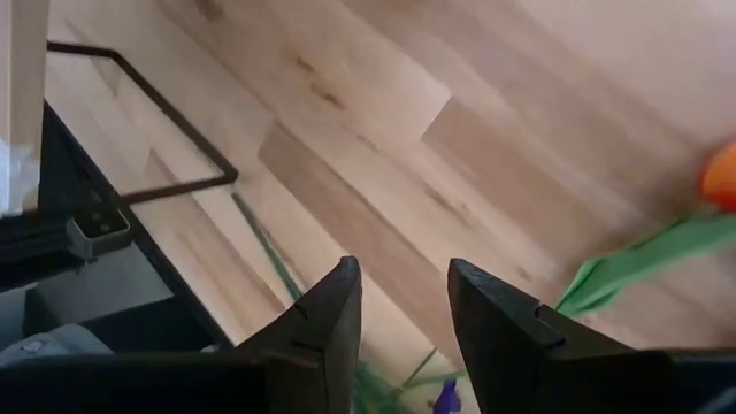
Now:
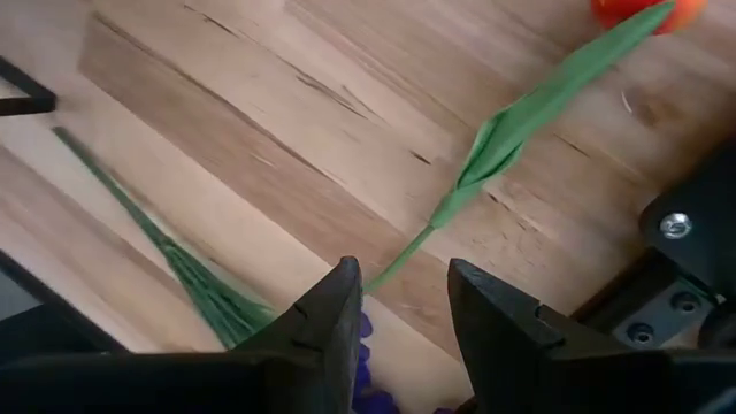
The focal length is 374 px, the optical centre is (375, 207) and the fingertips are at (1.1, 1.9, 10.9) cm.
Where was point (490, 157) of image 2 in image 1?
[590, 294]
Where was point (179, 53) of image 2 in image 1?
[333, 157]
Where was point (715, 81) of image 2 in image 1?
out of view
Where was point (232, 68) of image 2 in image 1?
[372, 174]
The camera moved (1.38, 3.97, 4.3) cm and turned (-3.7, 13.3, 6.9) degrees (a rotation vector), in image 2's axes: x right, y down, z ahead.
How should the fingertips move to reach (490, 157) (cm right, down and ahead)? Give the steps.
Match in image 1: (590, 294)
Lens distortion: small
Without the rotation = (590, 294) rotated by (3.7, -13.3, -6.9) degrees = (491, 243)
Shift in y = 243 − 157 = 86 px
Pixels from centre = 243 − 207 = 36 px
Depth = (focal length × move down − pixels from centre × move ahead) / shift = (374 × 3.97 − 36 × 4.3) / 86 = (1484.78 − 154.8) / 86 = 1329.98 / 86 = 15.5 cm
Right of the camera = (x − centre x) × depth / focal length = (490 − 375) × 15.5 / 374 = 4.8 cm
Down from the camera = (y − centre y) × depth / focal length = (157 − 207) × 15.5 / 374 = -2.1 cm
Offset = (right, down, depth) − fingertips = (4.8, -2.1, 15.5) − (1.1, 1.9, 10.9) = (3.7, -4.0, 4.6) cm
Between the fingers? no
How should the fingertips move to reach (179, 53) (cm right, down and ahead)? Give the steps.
Match in image 1: (333, 157)
Lens distortion: small
Without the rotation = (333, 157) rotated by (3.7, -13.3, -6.9) degrees = (232, 140)
Shift in y = 140 − 53 = 87 px
Pixels from centre = 140 − 207 = -67 px
Depth = (focal length × move down − pixels from centre × move ahead) / shift = (374 × 3.97 − (-67) × 4.3) / 87 = (1484.78 − (-288.1)) / 87 = 1772.88 / 87 = 20.4 cm
Right of the camera ≈ -10.9 cm
Down from the camera ≈ -8.5 cm
Offset = (right, down, depth) − fingertips = (-10.9, -8.5, 20.4) − (1.1, 1.9, 10.9) = (-12.0, -10.4, 9.5) cm
Between the fingers? no
